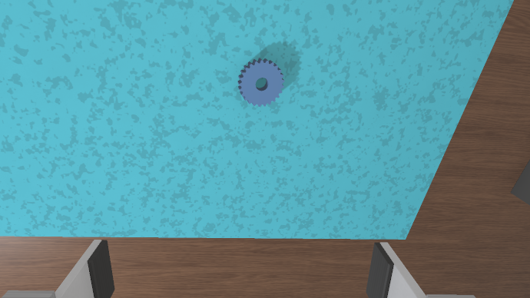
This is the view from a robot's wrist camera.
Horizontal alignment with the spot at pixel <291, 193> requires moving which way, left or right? It's right for the spot at pixel <291, 193>.
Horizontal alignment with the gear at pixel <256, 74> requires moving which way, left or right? It's right for the gear at pixel <256, 74>.
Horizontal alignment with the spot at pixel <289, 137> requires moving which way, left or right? It's right for the spot at pixel <289, 137>.
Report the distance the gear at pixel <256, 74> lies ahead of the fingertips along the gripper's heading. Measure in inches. 7.9 in or so.
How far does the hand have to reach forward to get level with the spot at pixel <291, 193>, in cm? 23.7 cm or so.
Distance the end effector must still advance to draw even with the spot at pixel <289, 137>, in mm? About 226 mm, forward only.
